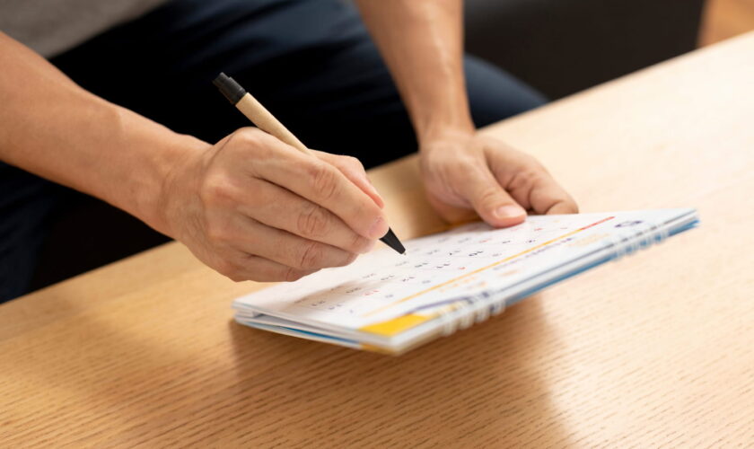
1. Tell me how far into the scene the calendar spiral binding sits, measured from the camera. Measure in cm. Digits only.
55.9
